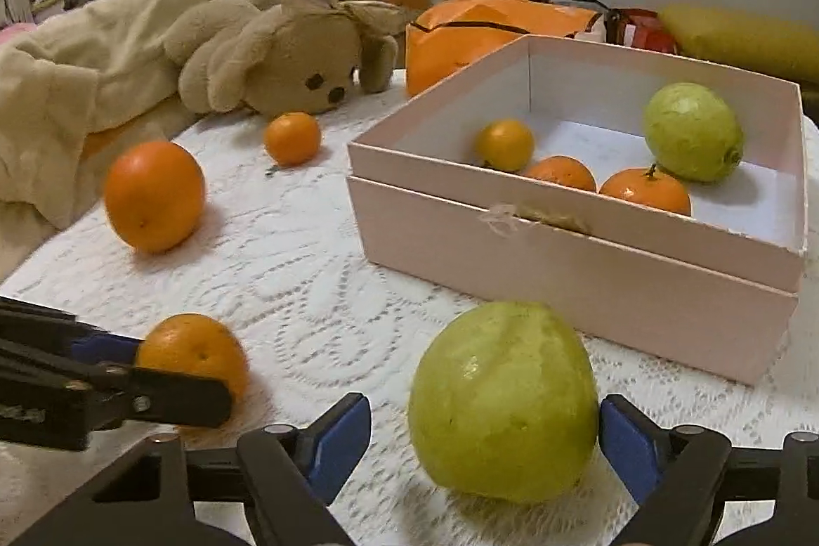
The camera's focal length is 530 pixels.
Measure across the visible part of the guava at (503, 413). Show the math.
True size ~ 5.1 cm
Endpoints: (488, 496), (525, 303)
Apparent size = sqrt((525 - 488)**2 + (496 - 303)**2) = 197 px
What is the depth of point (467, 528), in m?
0.157
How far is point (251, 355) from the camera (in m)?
0.221
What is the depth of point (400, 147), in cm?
26.0
